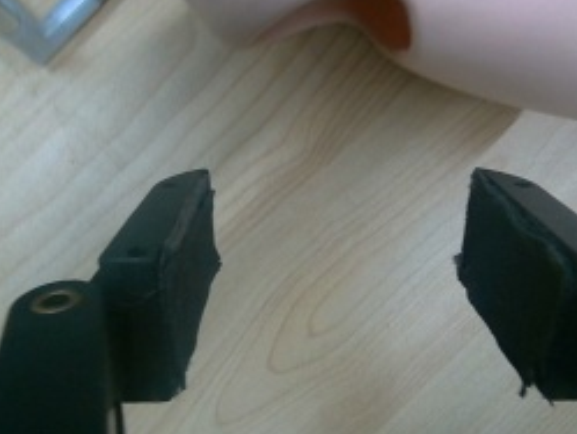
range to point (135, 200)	21 centimeters
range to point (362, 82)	21 centimeters
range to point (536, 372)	8 centimeters
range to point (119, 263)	8 centimeters
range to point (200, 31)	21 centimeters
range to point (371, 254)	20 centimeters
